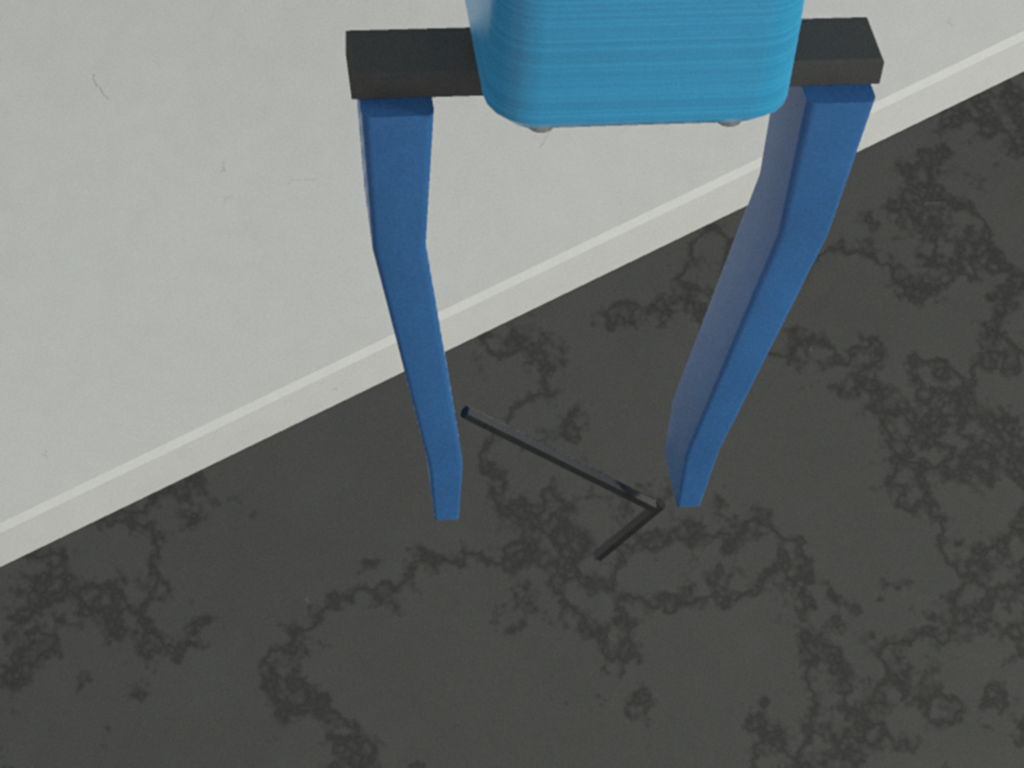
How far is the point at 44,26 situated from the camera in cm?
73.9

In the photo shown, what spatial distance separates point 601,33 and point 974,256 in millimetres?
1299

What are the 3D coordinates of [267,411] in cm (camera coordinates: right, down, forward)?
(-7.2, 0.8, 70.3)

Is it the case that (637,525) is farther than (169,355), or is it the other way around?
(169,355)

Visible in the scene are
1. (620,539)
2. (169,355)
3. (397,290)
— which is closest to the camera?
(397,290)

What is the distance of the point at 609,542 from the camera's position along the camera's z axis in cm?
53.8

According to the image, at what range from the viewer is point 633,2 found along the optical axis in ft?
1.300

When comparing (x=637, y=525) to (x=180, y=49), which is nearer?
(x=637, y=525)

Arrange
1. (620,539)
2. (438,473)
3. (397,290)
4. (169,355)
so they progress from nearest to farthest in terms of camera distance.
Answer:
(397,290), (438,473), (620,539), (169,355)

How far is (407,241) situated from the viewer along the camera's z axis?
1.481ft

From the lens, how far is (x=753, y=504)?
1.598m

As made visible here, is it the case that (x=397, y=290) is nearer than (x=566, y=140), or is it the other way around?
(x=397, y=290)

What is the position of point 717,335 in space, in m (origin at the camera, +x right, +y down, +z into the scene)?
(0.043, -0.010, 0.494)

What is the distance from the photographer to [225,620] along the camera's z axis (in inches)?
61.79

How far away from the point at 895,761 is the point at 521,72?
1.197 m

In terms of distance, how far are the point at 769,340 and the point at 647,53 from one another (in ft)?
0.322

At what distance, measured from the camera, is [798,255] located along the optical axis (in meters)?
0.468

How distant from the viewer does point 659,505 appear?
530mm

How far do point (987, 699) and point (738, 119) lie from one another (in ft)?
3.911

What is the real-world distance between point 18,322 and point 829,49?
33.7cm

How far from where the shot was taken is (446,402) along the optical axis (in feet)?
1.595

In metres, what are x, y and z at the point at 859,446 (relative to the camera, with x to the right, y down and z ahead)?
(0.235, 0.042, 1.613)

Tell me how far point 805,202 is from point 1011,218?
1252 mm
